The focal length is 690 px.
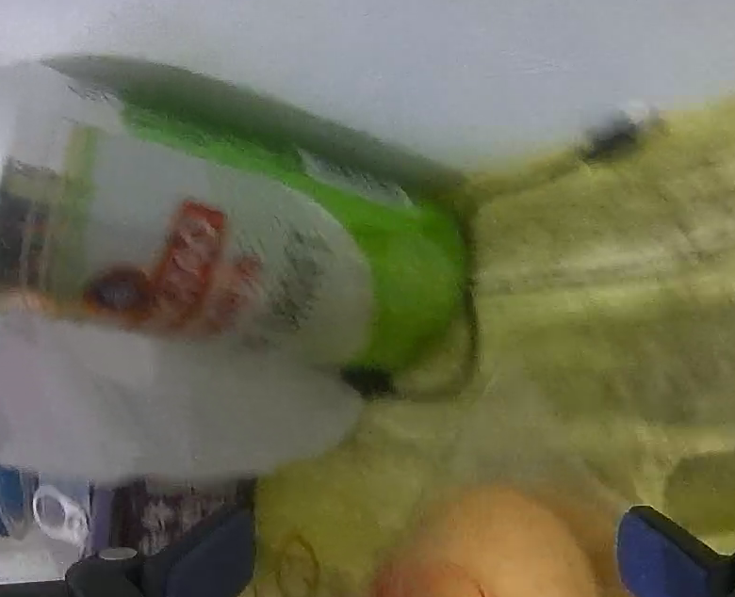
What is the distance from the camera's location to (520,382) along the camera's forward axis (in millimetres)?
208

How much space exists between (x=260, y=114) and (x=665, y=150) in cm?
11.5

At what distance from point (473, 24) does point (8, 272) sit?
122 millimetres

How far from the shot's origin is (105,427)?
212 mm

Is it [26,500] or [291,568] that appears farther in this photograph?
[26,500]

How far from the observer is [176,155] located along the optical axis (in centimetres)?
16.6

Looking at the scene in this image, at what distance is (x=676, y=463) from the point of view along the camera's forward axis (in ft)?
0.537

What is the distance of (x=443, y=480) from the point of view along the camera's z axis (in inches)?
8.85

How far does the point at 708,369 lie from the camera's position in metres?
0.162

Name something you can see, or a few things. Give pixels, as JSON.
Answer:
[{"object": "bun", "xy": [498, 591]}]

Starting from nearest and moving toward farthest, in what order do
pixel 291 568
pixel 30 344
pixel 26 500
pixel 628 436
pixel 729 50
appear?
pixel 729 50 → pixel 628 436 → pixel 30 344 → pixel 291 568 → pixel 26 500

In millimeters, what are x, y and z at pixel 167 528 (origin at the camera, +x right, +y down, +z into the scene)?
(-87, 96, 282)

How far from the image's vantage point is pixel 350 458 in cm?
26.3

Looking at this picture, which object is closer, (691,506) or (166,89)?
(691,506)

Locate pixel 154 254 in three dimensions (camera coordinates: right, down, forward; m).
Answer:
(-0.051, -0.011, 0.164)

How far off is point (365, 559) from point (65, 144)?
0.583 feet

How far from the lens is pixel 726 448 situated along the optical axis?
154mm
